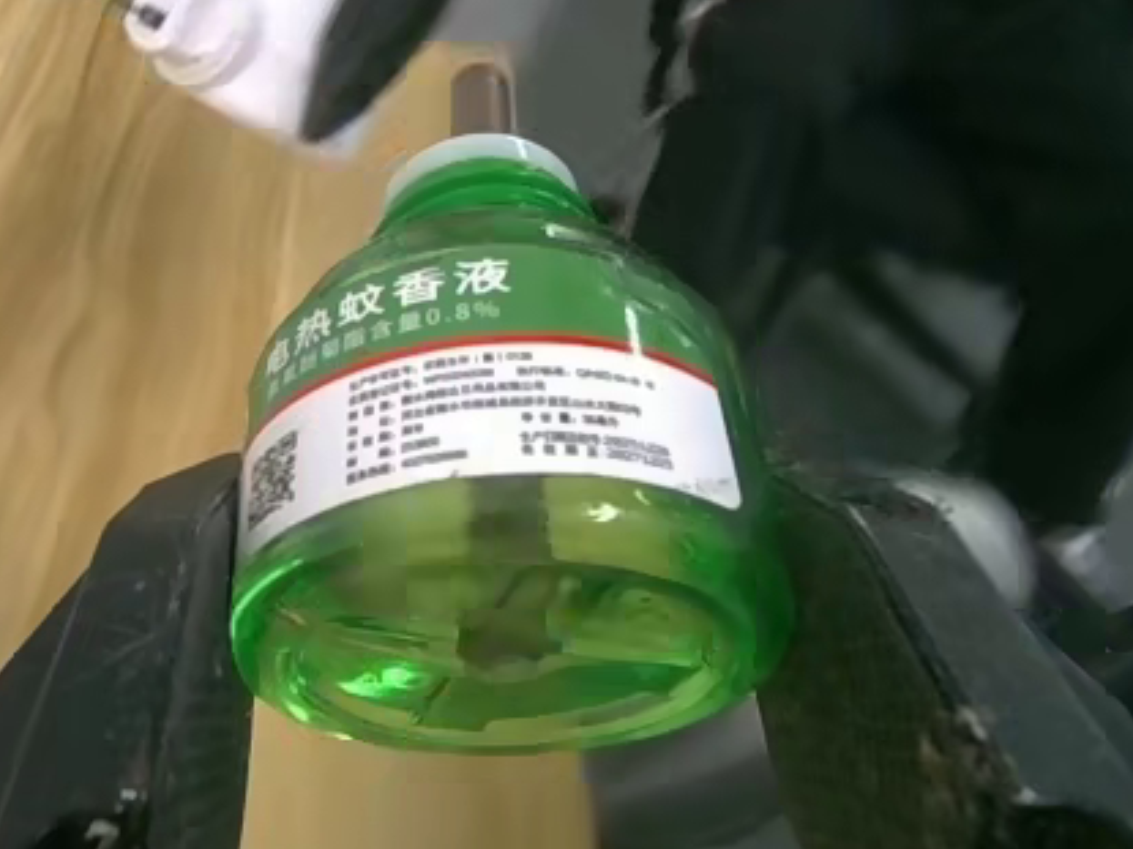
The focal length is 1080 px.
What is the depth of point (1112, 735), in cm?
6.0
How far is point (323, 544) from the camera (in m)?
0.072
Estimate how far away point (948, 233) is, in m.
0.936
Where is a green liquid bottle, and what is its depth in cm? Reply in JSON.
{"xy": [498, 487], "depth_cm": 6.9}
